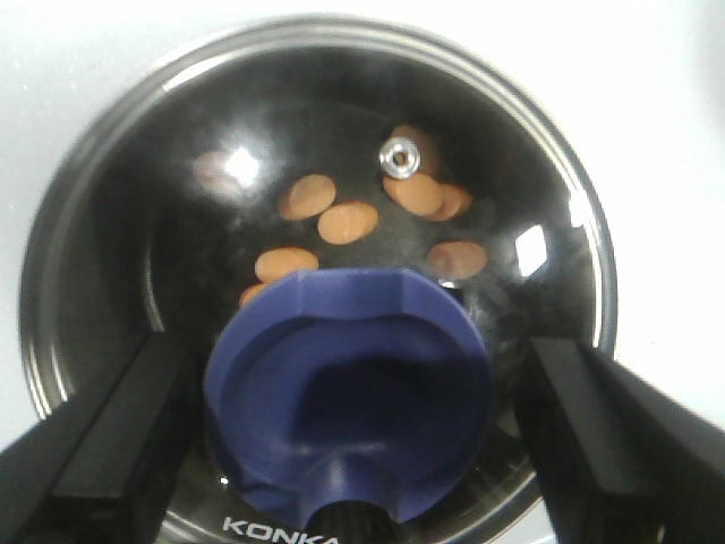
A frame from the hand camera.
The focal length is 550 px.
The extra depth of the point at (433,501) over the point at (8,498) is 4 centimetres.
Measured point to point, the point at (401,155) and the point at (317,496) are 16 centimetres apart.
The photo places the point at (309,376) at a depth of 11 centimetres.
Along the camera's viewing axis, the point at (401,155) is 23 centimetres out.
The range from the camera to the point at (563,492) is 8 centimetres.
The photo places the point at (317,496) at a depth of 10 centimetres.
